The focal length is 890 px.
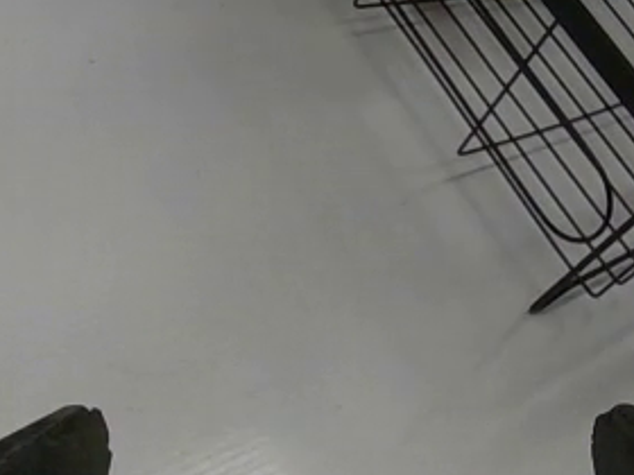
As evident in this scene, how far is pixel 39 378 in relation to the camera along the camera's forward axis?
0.374 meters

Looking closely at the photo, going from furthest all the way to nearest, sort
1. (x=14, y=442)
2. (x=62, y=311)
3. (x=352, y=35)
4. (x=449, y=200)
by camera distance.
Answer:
(x=352, y=35) > (x=449, y=200) > (x=62, y=311) > (x=14, y=442)

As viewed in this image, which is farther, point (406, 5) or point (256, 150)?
point (406, 5)

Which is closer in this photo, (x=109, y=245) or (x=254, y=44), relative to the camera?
(x=109, y=245)

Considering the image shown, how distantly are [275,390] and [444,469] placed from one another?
0.305 ft

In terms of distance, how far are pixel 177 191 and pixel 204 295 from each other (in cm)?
5.9

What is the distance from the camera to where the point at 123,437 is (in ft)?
1.226

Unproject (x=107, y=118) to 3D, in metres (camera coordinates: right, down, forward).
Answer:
(-0.104, -0.058, 0.458)

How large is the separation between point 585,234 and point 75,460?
0.466 meters

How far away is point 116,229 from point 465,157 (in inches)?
8.91

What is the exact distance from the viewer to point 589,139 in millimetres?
604

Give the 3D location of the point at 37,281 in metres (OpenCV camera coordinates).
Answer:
(-0.122, 0.020, 0.398)

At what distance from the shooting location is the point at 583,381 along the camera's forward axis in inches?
19.28

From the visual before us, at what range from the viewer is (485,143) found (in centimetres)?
55.6

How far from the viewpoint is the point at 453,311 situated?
48.0cm

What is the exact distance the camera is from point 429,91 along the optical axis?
56.6 cm

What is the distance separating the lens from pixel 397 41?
1.898ft

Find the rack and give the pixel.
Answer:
(607,168)
